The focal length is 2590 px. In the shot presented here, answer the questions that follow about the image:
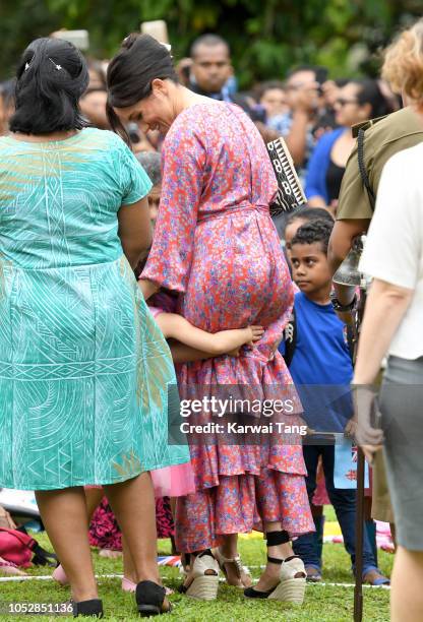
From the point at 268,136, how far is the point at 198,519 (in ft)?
9.92

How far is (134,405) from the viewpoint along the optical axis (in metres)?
9.30

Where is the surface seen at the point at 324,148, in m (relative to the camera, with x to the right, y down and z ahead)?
(0.77, -1.10, 17.55)

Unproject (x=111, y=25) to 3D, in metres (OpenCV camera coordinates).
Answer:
(-1.32, -3.76, 34.12)

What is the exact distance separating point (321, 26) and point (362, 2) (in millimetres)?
819

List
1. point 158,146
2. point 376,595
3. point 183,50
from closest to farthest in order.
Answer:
1. point 376,595
2. point 158,146
3. point 183,50

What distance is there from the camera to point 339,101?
67.2 feet

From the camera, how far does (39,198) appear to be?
29.4 feet

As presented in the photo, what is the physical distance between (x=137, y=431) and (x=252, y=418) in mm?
553

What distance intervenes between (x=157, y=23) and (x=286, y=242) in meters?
3.15

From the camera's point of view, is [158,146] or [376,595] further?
[158,146]

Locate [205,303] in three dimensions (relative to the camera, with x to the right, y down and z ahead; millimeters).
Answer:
(-21, -29, 9891)

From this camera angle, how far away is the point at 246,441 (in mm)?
9867

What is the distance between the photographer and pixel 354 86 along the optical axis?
20391mm

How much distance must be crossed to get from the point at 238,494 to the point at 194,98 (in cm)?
157

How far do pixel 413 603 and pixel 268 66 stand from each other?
90.7ft

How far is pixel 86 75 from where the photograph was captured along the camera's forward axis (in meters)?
9.27

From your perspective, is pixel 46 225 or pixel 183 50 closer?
pixel 46 225

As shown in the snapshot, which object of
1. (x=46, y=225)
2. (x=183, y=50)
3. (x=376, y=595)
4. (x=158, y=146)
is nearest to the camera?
(x=46, y=225)

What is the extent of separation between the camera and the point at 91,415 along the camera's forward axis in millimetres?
9070

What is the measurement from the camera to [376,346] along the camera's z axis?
6.80 meters

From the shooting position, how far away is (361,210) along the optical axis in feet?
29.7

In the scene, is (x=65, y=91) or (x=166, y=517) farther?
(x=166, y=517)
